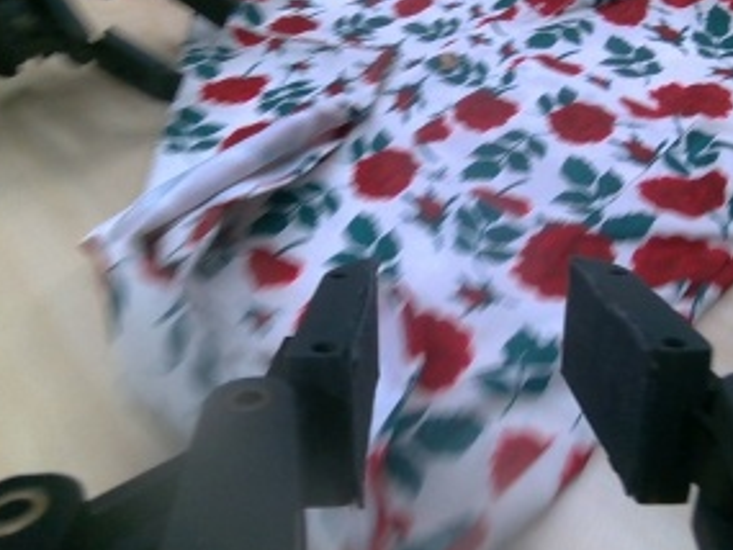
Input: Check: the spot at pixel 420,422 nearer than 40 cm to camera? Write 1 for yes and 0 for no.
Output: 1
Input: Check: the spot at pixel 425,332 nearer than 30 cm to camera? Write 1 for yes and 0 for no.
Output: 1
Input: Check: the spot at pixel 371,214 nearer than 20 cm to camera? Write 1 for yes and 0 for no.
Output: 0
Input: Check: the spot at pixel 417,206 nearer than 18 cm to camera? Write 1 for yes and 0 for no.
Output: 0
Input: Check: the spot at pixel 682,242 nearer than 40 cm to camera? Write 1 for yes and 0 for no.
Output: 1
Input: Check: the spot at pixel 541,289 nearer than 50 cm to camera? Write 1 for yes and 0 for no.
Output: 1
